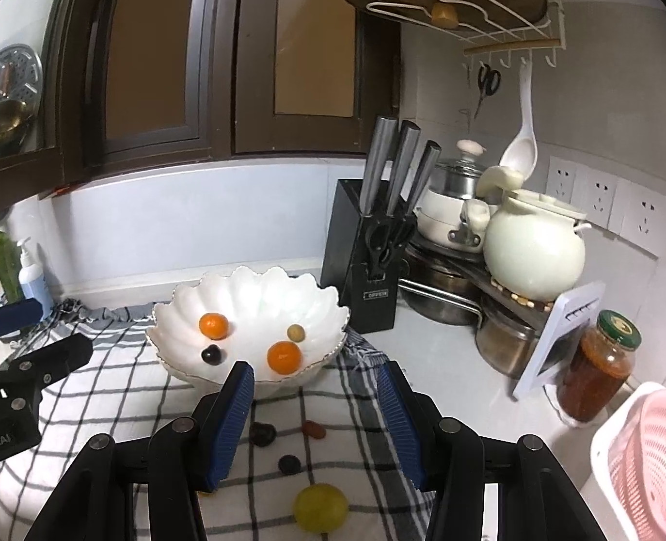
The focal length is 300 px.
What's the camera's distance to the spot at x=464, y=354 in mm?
439 millimeters
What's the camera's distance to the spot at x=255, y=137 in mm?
531 millimeters
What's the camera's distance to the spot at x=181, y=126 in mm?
536 millimeters
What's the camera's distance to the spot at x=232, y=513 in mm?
197 millimeters
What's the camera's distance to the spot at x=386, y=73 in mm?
550 millimeters
